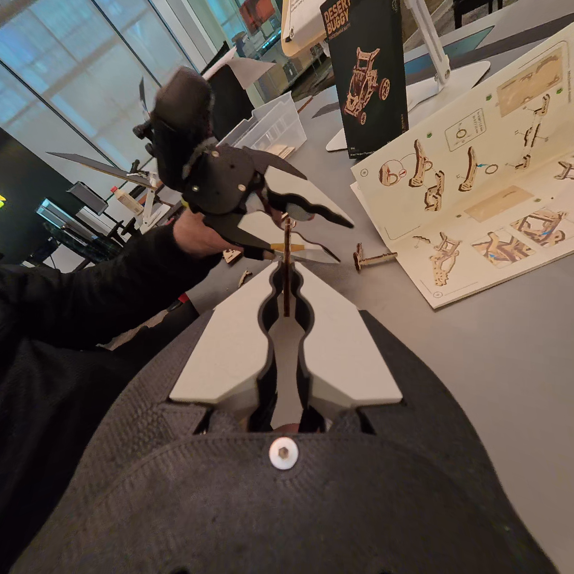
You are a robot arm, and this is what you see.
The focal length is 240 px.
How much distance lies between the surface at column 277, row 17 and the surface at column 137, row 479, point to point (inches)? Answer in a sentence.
A string stretched from the surface at column 277, row 17 to the surface at column 137, row 479 would measure 243.1 inches.
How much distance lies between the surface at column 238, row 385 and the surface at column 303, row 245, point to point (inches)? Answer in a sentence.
A string stretched from the surface at column 238, row 385 to the surface at column 303, row 245 would measure 6.8 inches.
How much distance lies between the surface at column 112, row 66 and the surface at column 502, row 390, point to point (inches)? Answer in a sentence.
A string stretched from the surface at column 112, row 66 to the surface at column 502, row 390 would measure 225.3 inches.
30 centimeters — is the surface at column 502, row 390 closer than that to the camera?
yes
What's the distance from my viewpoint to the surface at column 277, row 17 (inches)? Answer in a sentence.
The estimated depth of the surface at column 277, row 17 from the camera is 162.0 inches.
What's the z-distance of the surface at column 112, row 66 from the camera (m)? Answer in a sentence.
The camera sees the surface at column 112, row 66 at a depth of 3.720 meters.
